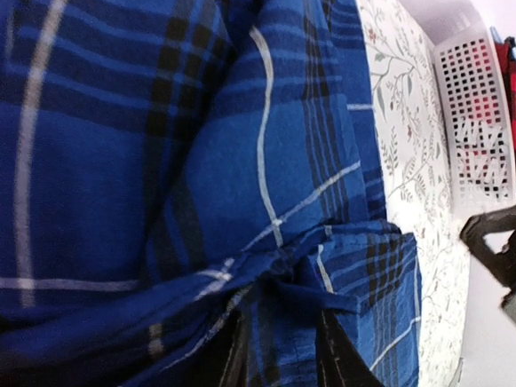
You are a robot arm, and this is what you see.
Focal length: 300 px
What's the sideways direction that gets the gripper in line with the white basket at [471, 82]?
=> right
Would going 0.7 m forward leave the gripper's fingertips short of the white basket at [471, 82]?
=> No.
To get the plaid at [190, 169] over to the white basket at [471, 82], would it have to move closer to the camera or farther from the camera?
=> farther
Image-frame direction for moving the plaid at [190, 169] into line with the gripper: left or right?
=> right
in the photo, does the plaid at [190, 169] have to go down or up to get to the white basket at [471, 82]?
=> up
